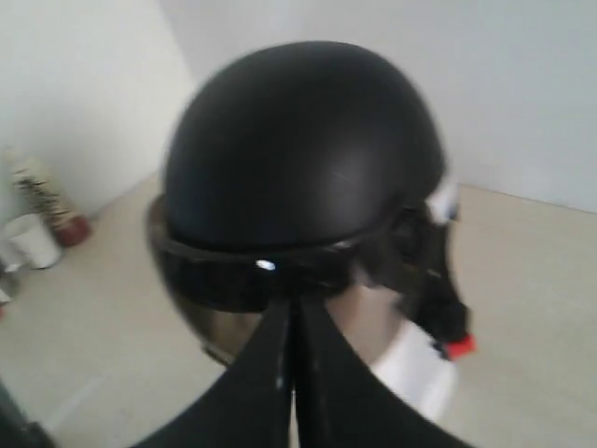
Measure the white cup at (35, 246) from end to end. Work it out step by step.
True size ≈ 10.7 cm
Opposite edges: (17, 219), (49, 266)
Size in pixels = √((49 - 17)² + (266 - 219)²) = 57 px
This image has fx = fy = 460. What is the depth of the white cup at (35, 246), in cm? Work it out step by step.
Distance = focal length × true size / size in pixels = 460 × 10.7 / 57 = 86.4 cm
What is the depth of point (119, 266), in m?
0.86
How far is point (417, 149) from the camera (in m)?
0.30
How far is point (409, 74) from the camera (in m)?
0.74
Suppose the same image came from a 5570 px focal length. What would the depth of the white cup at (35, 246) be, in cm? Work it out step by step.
Distance = focal length × true size / size in pixels = 5570 × 10.7 / 57 = 1045.6 cm
